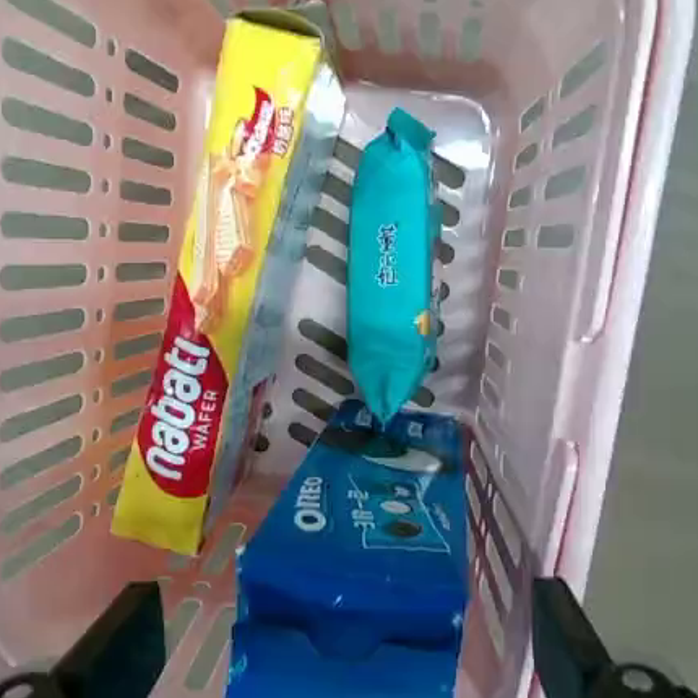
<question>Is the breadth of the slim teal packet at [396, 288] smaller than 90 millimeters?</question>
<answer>yes</answer>
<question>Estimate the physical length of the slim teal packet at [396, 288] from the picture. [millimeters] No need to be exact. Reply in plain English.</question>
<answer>I'd put the slim teal packet at [396, 288] at 131 millimeters.</answer>
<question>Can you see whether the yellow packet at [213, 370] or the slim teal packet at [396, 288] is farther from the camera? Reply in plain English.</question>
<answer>I think the slim teal packet.</answer>
